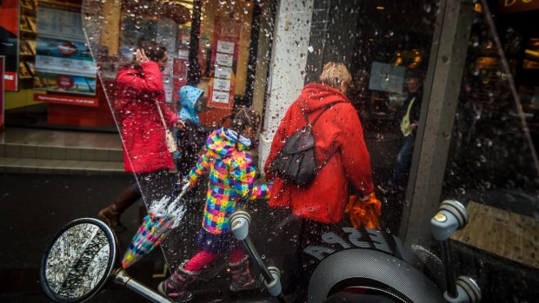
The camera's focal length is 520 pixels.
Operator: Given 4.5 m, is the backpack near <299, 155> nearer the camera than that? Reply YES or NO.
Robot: YES
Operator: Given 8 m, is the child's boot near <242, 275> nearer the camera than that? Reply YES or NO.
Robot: YES
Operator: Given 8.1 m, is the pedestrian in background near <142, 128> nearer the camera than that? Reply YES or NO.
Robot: YES
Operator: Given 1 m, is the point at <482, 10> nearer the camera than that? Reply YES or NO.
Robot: NO
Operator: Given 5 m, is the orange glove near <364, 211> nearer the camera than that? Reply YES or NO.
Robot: YES
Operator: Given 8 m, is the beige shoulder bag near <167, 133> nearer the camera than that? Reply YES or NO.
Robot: YES
